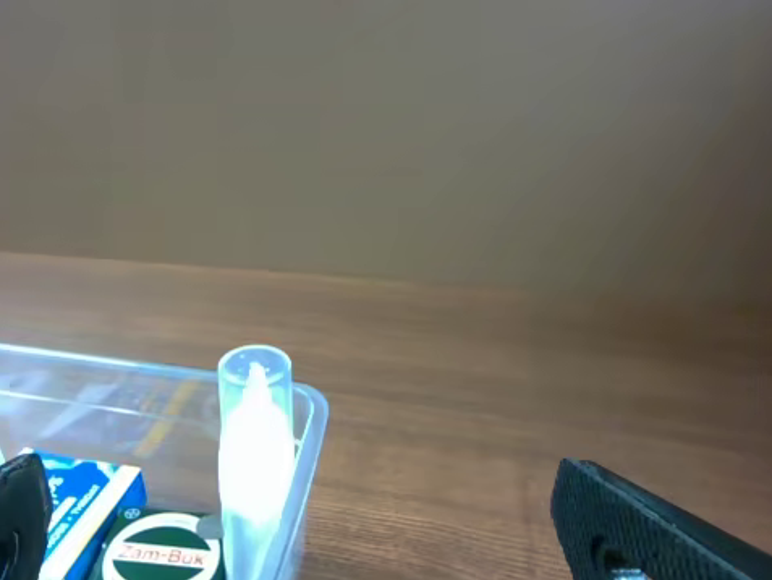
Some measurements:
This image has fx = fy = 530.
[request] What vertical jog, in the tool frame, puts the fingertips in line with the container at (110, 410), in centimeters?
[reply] 12.3 centimeters down
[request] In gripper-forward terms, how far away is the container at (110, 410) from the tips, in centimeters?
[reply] 18.0 centimeters
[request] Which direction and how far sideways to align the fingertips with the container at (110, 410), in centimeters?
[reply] 12.3 centimeters left
